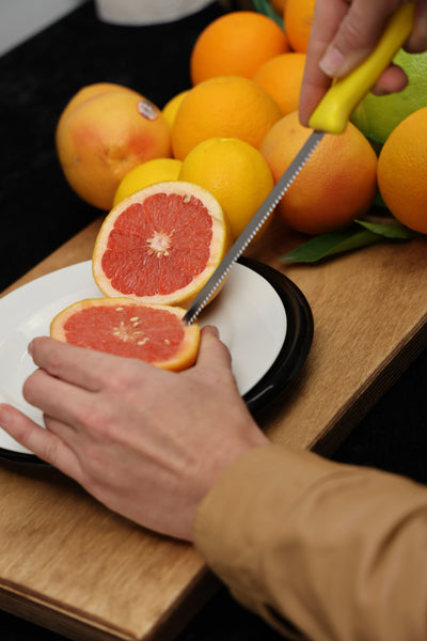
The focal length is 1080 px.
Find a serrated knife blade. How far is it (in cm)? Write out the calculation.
Location: (253, 228)
Edges: (185, 322), (321, 131)
Apparent span = sqrt((321 - 185)^2 + (322 - 131)^2) = 234 px
Physical span ≈ 15.2 cm
Depth = focal length * physical span / apparent span = 1080 * 15.2 / 234 = 70.2 cm
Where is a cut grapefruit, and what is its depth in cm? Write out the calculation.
Location: (129, 330)
Edges: (54, 317), (198, 343)
Apparent span = sqrt((198 - 54)^2 + (343 - 317)^2) = 146 px
Physical span ≈ 9.5 cm
Depth = focal length * physical span / apparent span = 1080 * 9.5 / 146 = 70.3 cm
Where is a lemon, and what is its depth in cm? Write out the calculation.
Location: (230, 176)
Edges: (200, 143), (257, 208)
Apparent span = sqrt((257 - 200)^2 + (208 - 143)^2) = 86 px
Physical span ≈ 6.5 cm
Depth = focal length * physical span / apparent span = 1080 * 6.5 / 86 = 81.6 cm
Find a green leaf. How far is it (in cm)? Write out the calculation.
Location: (347, 240)
Edges: (280, 258), (416, 232)
Apparent span = sqrt((416 - 280)^2 + (258 - 232)^2) = 138 px
Physical span ≈ 10.7 cm
Depth = focal length * physical span / apparent span = 1080 * 10.7 / 138 = 83.7 cm
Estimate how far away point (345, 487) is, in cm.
57.4
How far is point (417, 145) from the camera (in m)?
0.766
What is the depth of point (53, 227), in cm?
98.6
